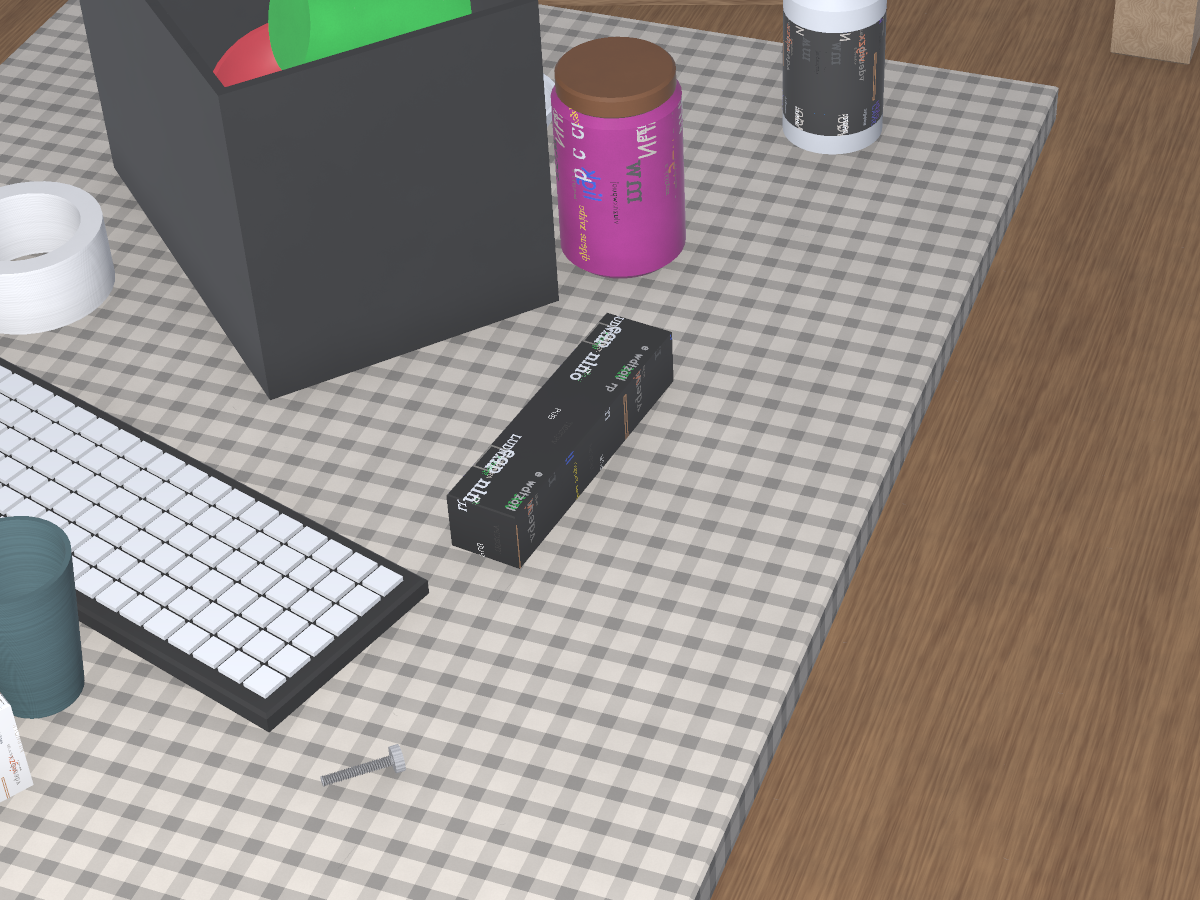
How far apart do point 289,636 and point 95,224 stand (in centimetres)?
38.7

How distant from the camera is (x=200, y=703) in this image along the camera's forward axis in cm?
131.2

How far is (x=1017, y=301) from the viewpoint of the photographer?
287.7 cm

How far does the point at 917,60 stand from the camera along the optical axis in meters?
3.294

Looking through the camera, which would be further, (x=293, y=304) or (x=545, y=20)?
(x=545, y=20)

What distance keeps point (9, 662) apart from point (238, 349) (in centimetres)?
32.9

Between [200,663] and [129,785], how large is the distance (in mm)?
81

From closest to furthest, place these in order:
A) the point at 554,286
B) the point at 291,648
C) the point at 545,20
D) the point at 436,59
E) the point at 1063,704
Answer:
the point at 291,648, the point at 436,59, the point at 554,286, the point at 545,20, the point at 1063,704

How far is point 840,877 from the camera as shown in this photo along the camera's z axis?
2230 millimetres

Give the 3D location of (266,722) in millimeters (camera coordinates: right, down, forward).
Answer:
(-176, 144, 1286)

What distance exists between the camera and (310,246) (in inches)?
57.28

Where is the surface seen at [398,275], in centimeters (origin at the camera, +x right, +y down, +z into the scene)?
(-12.4, -10.7, 149.9)

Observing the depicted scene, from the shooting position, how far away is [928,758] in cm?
233.6

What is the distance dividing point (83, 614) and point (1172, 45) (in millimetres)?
2248

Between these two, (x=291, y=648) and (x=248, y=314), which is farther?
(x=248, y=314)

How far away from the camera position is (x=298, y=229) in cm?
144.4

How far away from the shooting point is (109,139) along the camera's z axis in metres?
1.695
